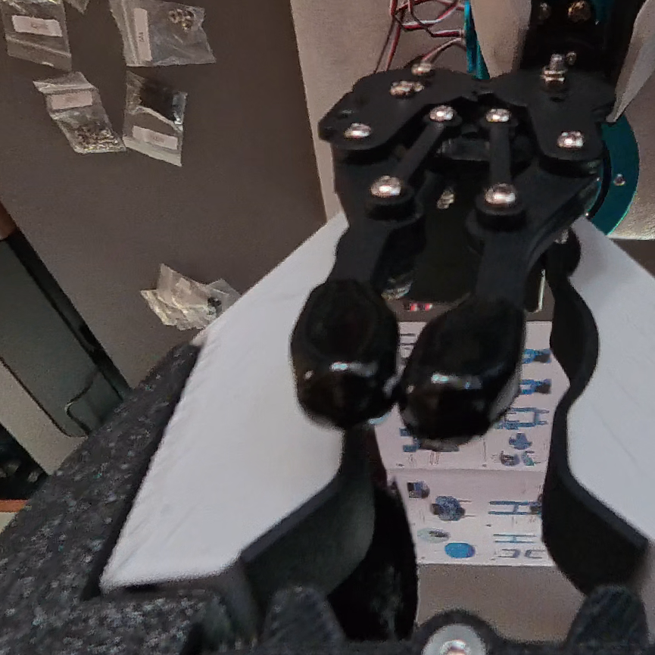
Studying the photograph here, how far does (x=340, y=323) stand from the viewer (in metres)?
0.073

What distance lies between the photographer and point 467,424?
0.195 ft

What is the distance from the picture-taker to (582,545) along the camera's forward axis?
71 millimetres

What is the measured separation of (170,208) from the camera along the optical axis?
0.507 meters

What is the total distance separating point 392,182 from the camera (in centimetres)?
8.8

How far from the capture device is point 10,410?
752 millimetres
